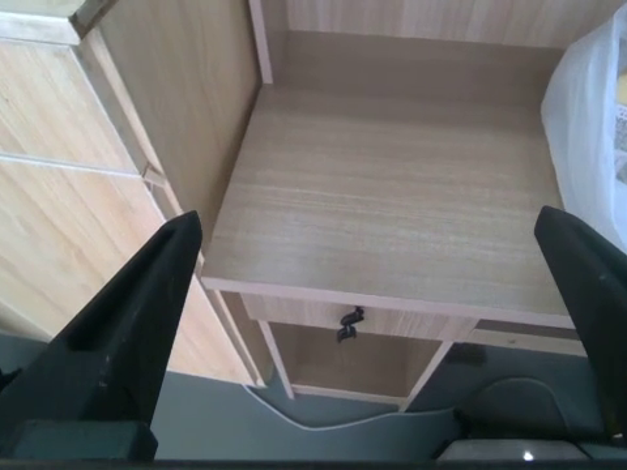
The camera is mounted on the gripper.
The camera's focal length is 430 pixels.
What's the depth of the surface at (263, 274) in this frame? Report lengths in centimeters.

44.8 cm

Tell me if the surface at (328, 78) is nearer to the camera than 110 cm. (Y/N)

Y

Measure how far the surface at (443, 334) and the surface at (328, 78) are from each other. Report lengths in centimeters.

38.5 cm

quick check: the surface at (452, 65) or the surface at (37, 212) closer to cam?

the surface at (37, 212)

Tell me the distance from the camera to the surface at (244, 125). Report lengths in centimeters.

59.6 cm

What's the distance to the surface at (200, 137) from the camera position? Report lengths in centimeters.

47.4 cm

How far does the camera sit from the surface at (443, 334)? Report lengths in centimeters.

53.8 cm

